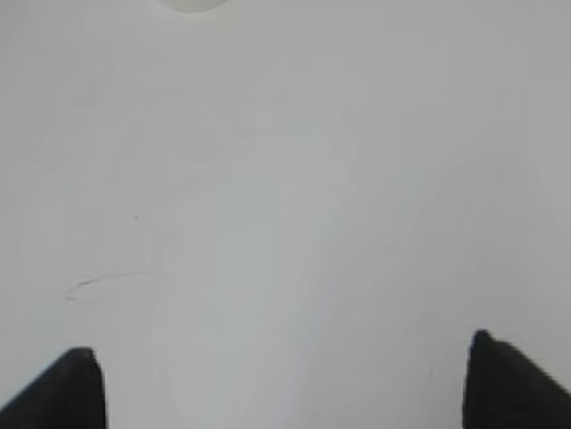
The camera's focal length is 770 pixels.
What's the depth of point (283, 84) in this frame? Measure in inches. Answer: 19in
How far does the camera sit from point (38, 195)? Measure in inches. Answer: 17in
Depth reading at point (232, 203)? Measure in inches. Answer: 17in
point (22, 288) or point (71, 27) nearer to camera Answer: point (22, 288)
